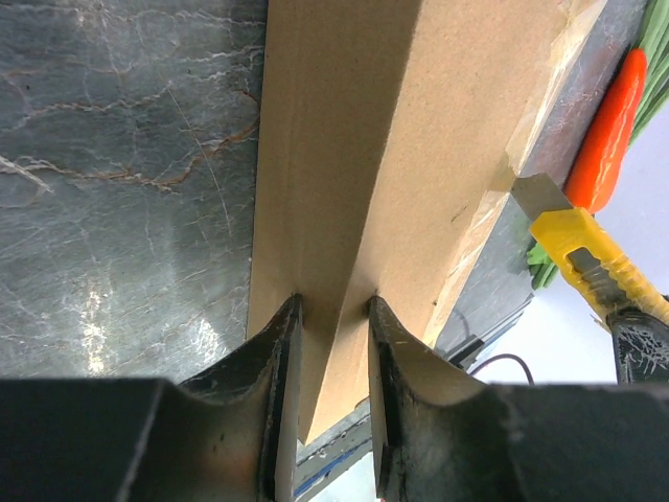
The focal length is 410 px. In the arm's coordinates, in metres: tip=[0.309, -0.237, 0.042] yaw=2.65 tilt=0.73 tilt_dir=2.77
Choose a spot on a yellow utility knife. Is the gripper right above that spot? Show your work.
Yellow utility knife: pixel (591, 261)
Spot straight below the gripper: (334, 305)
Offset right in the image ~ 0.079 m
Offset up in the image ~ 0.009 m
Image right, in the arm's axes = (cos(yaw), sin(yaw)) = (cos(2.65), sin(2.65)) = (-0.882, 0.472)
Image up, in the arm's axes = (-sin(yaw), cos(yaw)) = (-0.472, -0.882)
Move = offset right * image right + offset up * image up = 0.079 * (-0.882, 0.472) + 0.009 * (-0.472, -0.882) = (-0.074, 0.029) m
Target = tip + move = (0.309, -0.237) + (-0.074, 0.029) = (0.235, -0.208) m
Length of the move = sqrt((-0.074)**2 + 0.029**2) = 0.079 m
Lined up (within 0.02 m)? 0.079 >= 0.02, so no
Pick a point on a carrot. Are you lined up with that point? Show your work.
Carrot: pixel (593, 178)
Spot straight below the gripper: (334, 305)
Offset right in the image ~ 0.348 m
Offset up in the image ~ -0.114 m, after correcting for the viewing angle (in raw pixels, the point is above the landing spot)
Image right, in the arm's axes = (cos(yaw), sin(yaw)) = (cos(2.65), sin(2.65)) = (-0.882, 0.472)
Image up, in the arm's axes = (-sin(yaw), cos(yaw)) = (-0.472, -0.882)
Move = offset right * image right + offset up * image up = 0.348 * (-0.882, 0.472) + (-0.114) * (-0.472, -0.882) = (-0.253, 0.265) m
Target = tip + move = (0.309, -0.237) + (-0.253, 0.265) = (0.056, 0.028) m
Length of the move = sqrt((-0.253)**2 + 0.265**2) = 0.366 m
Lined up (within 0.02 m)? 0.366 >= 0.02, so no
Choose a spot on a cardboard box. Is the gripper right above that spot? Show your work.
Cardboard box: pixel (405, 107)
Spot straight below the gripper: (334, 305)
Offset right in the image ~ 0.008 m
Offset up in the image ~ 0.079 m
Image right, in the arm's axes = (cos(yaw), sin(yaw)) = (cos(2.65), sin(2.65)) = (-0.882, 0.472)
Image up, in the arm's axes = (-sin(yaw), cos(yaw)) = (-0.472, -0.882)
Move = offset right * image right + offset up * image up = 0.008 * (-0.882, 0.472) + 0.079 * (-0.472, -0.882) = (-0.044, -0.066) m
Target = tip + move = (0.309, -0.237) + (-0.044, -0.066) = (0.265, -0.303) m
Length of the move = sqrt((-0.044)**2 + (-0.066)**2) = 0.079 m
Lined up (within 0.02 m)? 0.079 >= 0.02, so no
